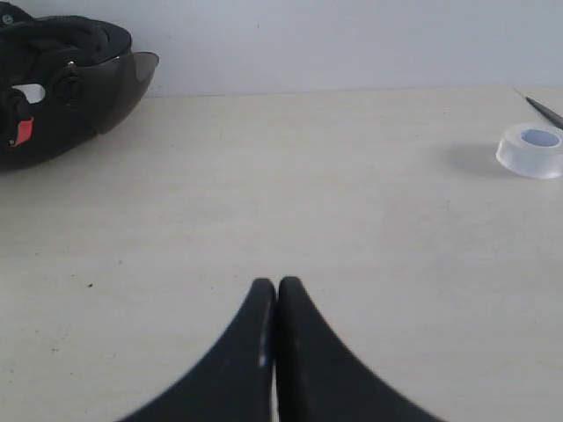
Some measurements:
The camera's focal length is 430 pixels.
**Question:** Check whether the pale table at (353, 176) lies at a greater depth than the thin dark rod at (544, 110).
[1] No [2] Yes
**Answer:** [1] No

